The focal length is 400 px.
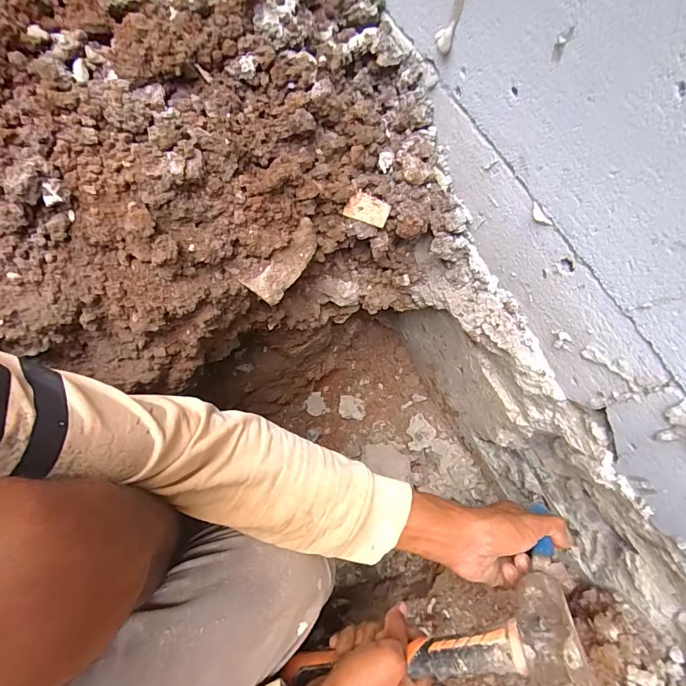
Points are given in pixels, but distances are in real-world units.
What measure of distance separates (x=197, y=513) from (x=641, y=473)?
13.44 inches

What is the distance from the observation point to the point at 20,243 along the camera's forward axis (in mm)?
255

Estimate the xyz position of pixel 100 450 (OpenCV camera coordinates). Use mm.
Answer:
(-148, 66, 242)

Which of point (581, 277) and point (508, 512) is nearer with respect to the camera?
point (581, 277)

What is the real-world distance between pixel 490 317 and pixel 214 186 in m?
0.249

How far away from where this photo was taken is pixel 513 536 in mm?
368

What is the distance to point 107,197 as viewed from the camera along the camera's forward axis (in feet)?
0.839

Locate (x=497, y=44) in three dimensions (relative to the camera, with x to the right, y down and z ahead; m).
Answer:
(0.096, -0.186, 0.246)

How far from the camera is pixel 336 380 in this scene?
0.651 meters

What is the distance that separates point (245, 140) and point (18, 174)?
5.65 inches

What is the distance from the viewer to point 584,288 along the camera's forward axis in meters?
0.264

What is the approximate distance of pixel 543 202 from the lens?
26.3 cm

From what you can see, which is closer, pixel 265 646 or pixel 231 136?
pixel 231 136

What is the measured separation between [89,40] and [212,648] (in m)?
0.445

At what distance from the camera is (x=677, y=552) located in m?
0.294

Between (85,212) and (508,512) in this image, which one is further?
(508,512)

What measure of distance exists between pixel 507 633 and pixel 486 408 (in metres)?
0.207

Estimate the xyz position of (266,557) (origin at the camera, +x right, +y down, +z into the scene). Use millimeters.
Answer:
(-64, 180, 332)

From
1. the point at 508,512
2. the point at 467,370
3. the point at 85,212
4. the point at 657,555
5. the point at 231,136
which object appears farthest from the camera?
the point at 467,370

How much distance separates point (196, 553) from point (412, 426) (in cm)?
35.3

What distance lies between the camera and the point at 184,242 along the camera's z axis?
0.953 ft

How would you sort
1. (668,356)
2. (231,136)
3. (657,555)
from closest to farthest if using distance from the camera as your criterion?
(668,356) < (231,136) < (657,555)

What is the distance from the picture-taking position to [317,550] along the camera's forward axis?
13.22 inches
